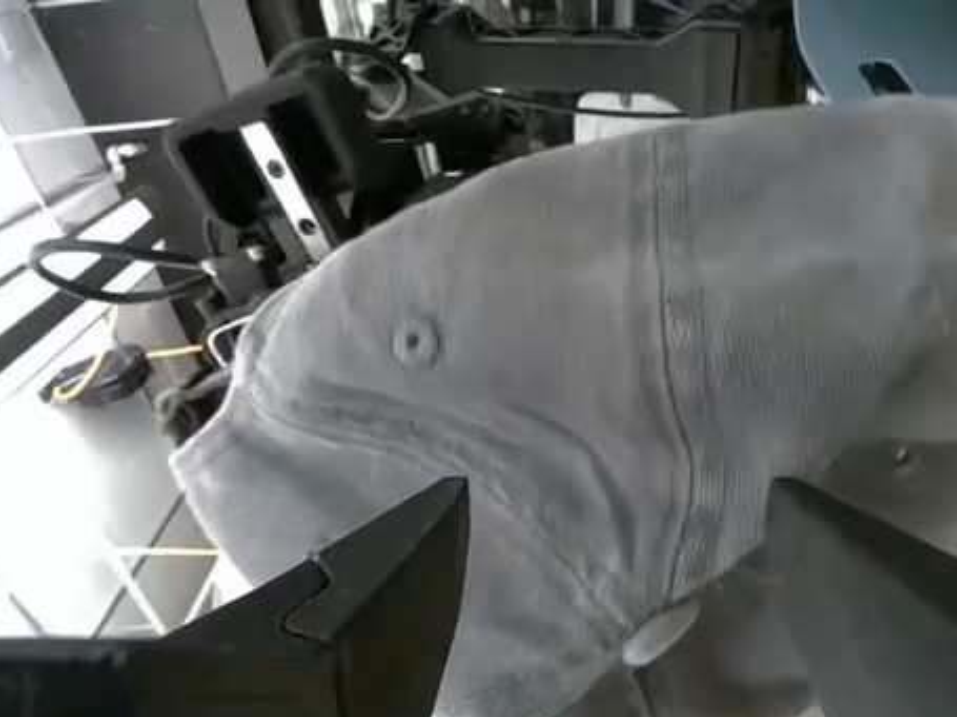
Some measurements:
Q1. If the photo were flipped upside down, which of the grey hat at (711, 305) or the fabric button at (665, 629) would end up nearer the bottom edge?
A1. the grey hat

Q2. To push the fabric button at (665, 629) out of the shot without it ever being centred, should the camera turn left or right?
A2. left

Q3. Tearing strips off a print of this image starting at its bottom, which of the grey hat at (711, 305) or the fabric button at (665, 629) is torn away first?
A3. the fabric button

